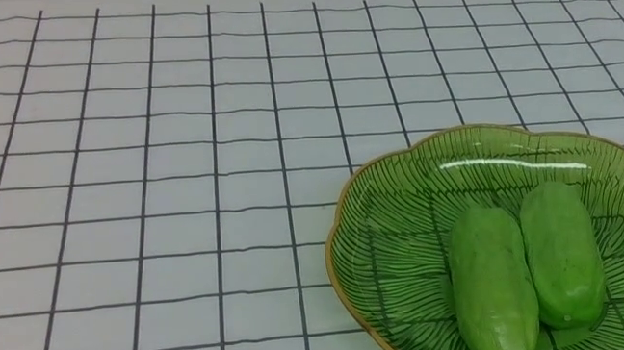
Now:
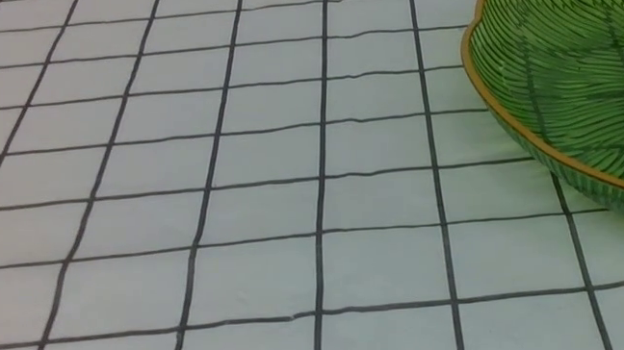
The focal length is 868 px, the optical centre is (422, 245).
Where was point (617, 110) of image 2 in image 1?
[434, 289]
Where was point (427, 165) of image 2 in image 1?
[299, 334]
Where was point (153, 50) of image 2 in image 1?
[77, 219]
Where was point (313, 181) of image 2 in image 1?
[216, 347]
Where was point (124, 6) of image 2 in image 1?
[46, 171]
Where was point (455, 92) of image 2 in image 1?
[320, 268]
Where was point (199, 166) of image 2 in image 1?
[126, 333]
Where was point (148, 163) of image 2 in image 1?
[86, 331]
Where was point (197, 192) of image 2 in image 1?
out of view
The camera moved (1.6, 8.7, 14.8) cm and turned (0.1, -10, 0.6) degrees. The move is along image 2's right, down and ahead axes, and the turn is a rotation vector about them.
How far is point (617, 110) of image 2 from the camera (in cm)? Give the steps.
Match in image 1: (434, 289)
Lens distortion: small
Corrected for the turn = (434, 289) rotated by (-0.1, 10, -0.6) degrees = (588, 290)
Parallax in y = 290 - 110 = 180 px
Pixels from centre = 290 - 245 = 45 px
Depth = (focal length × move down - pixels from centre × move ahead) / parallax = (868 × 8.7 - 45 × 14.8) / 180 = (7551.6 - 666) / 180 = 6885.6 / 180 = 38.3 cm
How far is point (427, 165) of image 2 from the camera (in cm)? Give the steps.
Match in image 1: (299, 334)
Lens distortion: small
Corrected for the turn = (299, 334) rotated by (-0.1, 10, -0.6) degrees = (452, 335)
Parallax in y = 335 - 165 = 170 px
Pixels from centre = 335 - 245 = 90 px
Depth = (focal length × move down - pixels from centre × move ahead) / parallax = (868 × 8.7 - 90 × 14.8) / 170 = (7551.6 - 1332) / 170 = 6219.6 / 170 = 36.6 cm
